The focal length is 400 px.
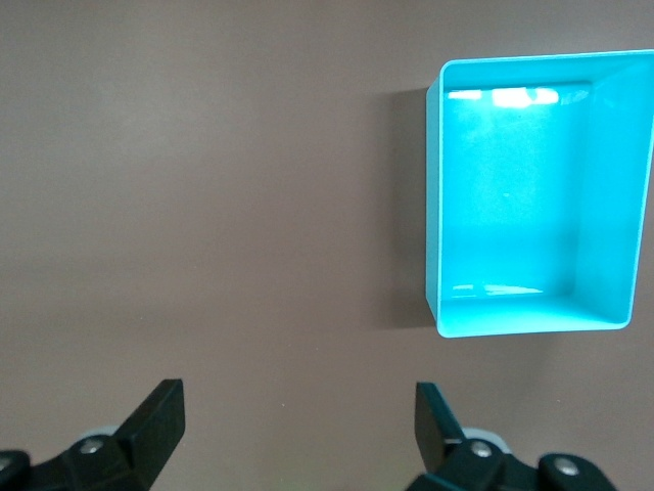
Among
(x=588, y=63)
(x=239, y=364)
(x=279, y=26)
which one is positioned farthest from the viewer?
(x=239, y=364)

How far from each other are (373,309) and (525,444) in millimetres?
342

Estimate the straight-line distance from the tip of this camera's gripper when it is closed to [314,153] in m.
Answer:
0.419

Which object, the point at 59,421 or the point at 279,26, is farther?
the point at 59,421

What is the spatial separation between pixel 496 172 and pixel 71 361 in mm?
691

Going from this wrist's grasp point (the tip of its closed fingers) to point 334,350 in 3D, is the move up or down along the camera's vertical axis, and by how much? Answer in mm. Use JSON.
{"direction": "down", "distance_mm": 97}

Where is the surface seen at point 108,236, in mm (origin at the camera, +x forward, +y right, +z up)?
(563, -316, 15)

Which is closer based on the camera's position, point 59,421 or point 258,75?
point 258,75

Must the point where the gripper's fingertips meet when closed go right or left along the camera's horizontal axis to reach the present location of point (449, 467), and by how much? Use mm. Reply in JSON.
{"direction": "right", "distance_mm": 41}

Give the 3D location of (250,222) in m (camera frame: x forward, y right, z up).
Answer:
(0.559, -0.111, 0.035)

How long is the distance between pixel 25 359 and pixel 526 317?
737mm

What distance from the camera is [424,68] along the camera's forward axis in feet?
1.692

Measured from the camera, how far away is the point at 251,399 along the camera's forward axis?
2.028 ft

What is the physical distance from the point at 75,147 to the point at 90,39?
142 mm

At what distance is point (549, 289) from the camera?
0.577m

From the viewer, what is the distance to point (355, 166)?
542 millimetres

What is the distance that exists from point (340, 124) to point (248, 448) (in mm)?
523

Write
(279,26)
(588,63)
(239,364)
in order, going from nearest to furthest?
(588,63) < (279,26) < (239,364)

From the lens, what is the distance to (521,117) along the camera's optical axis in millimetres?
527

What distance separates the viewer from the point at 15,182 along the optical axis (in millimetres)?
547

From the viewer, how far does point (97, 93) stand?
0.522 m

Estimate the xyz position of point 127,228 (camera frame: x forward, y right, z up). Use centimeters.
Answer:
(56.1, -28.8, 2.6)

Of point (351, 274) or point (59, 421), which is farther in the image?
point (59, 421)

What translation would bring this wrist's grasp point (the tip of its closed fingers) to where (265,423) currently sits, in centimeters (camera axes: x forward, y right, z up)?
(46.4, -9.2, -22.2)

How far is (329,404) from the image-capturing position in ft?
2.032

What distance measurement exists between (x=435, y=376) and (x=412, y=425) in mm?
91

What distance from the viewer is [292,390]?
614 millimetres
